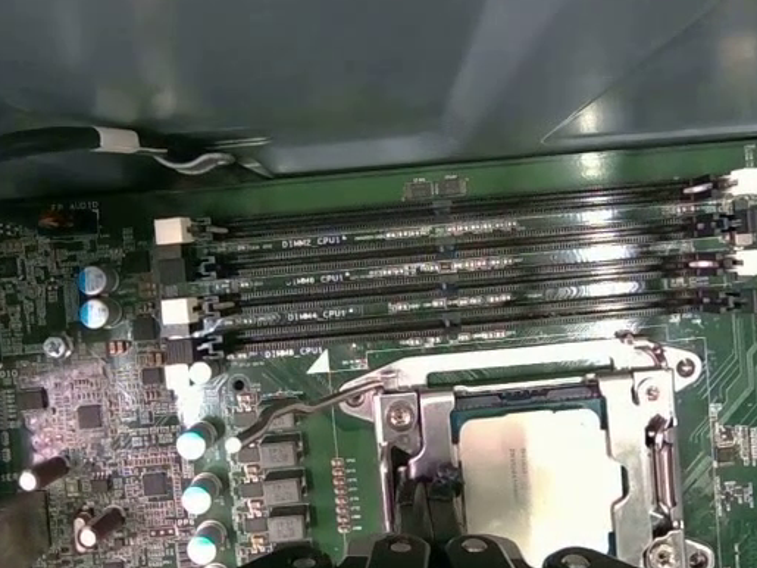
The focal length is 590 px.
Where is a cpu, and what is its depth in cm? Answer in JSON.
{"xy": [540, 473], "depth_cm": 15.9}
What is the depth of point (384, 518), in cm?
16.4
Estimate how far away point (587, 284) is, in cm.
16.4
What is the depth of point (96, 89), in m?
0.096
